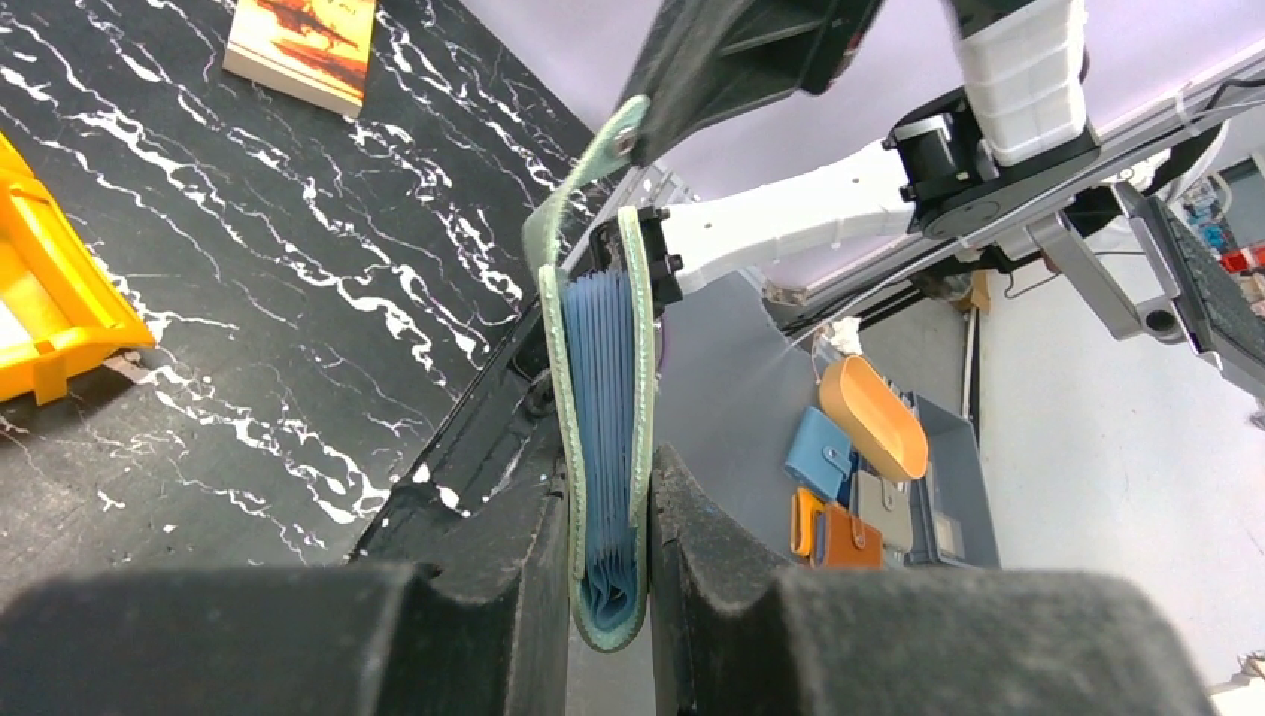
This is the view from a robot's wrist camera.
Before I go further, how long is the orange tray at column 862, row 406? 20.1 centimetres
Find the depth of the orange tray at column 862, row 406. 84.5 centimetres
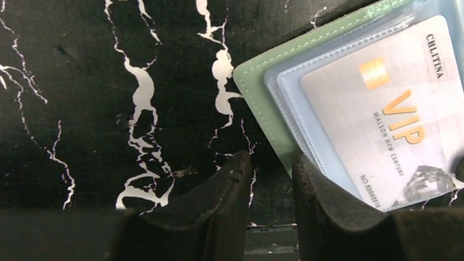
Find the depth of the VIP credit card. 11.9 centimetres
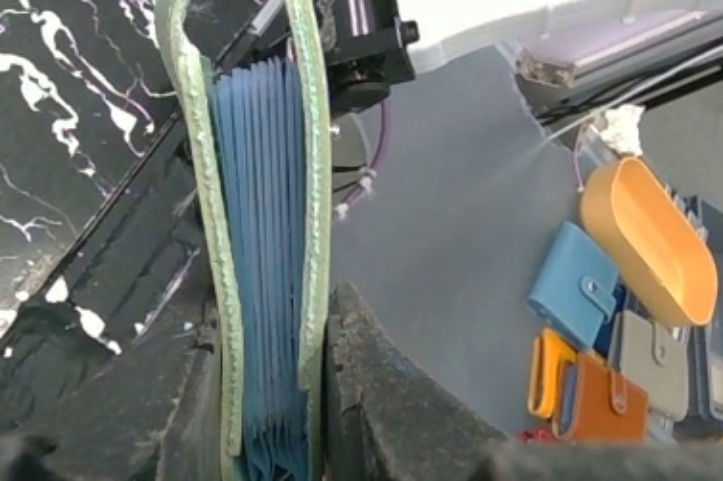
Find the depth of the orange tray at column 633, row 219. 82.0 centimetres
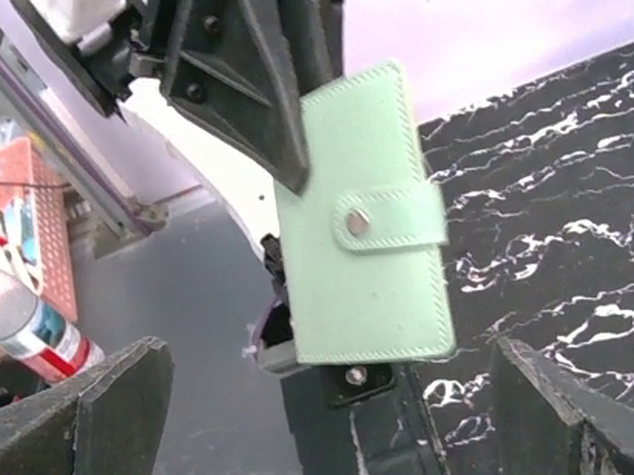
Find the depth of the wallet. 24.1 centimetres
